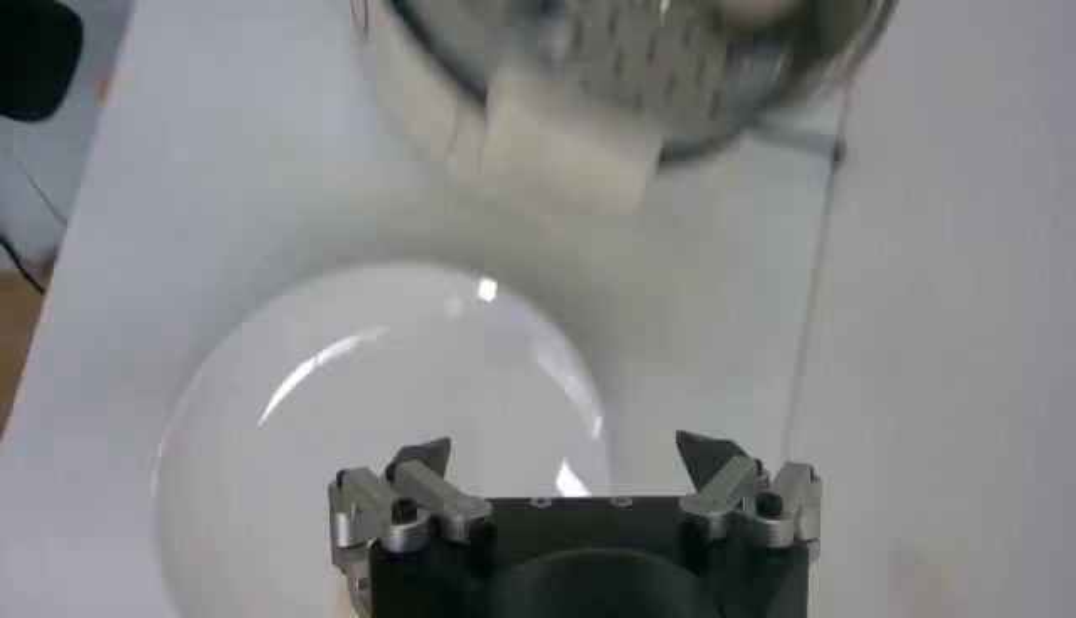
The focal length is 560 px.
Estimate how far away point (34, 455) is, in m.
0.332
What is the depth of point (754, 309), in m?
0.514
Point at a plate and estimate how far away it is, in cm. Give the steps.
Location: (254, 486)
Edge pixels: (158, 531), (563, 336)
Apparent size = sqrt((563 - 158)**2 + (531 - 336)**2) = 449 px
Physical size ~ 29.5 cm
Distance from the camera = focal length * physical size / apparent size = 560 * 29.5 / 449 = 36.8 cm
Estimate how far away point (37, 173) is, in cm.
74.7
